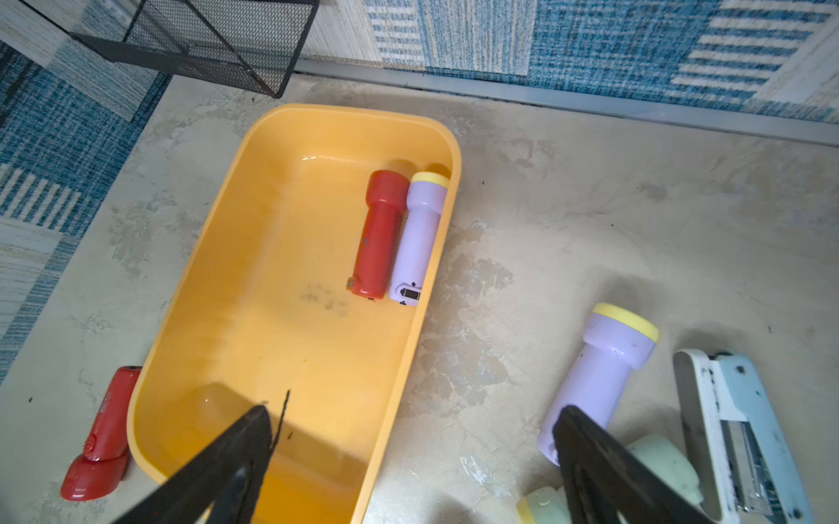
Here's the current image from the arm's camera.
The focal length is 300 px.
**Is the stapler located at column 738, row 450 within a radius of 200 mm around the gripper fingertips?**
No

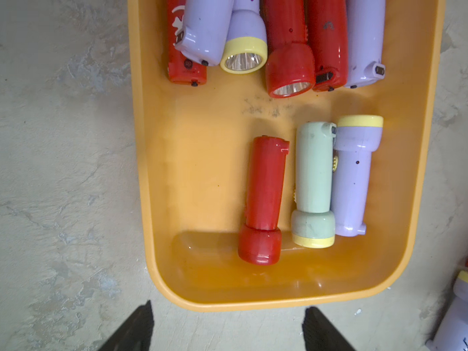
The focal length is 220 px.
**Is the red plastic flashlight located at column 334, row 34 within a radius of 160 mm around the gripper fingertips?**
No

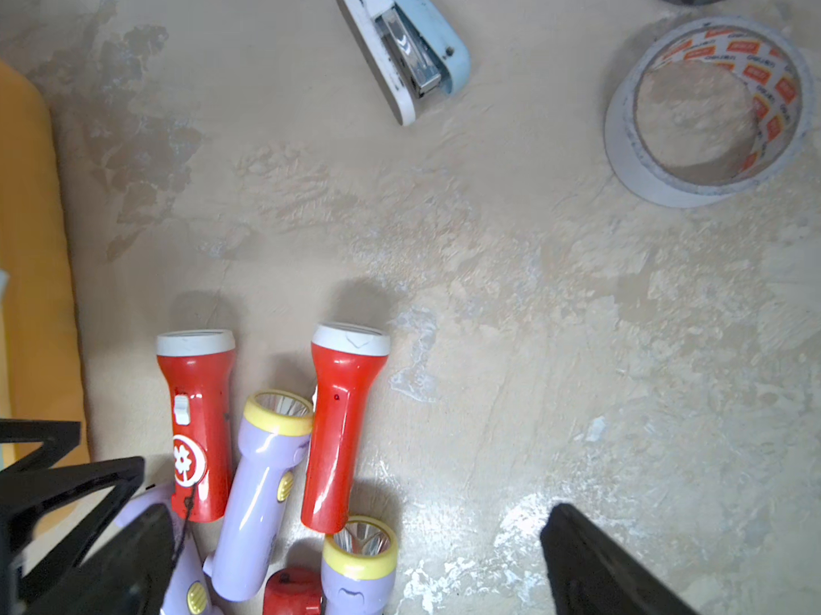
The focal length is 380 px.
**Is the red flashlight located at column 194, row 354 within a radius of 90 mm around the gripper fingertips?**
No

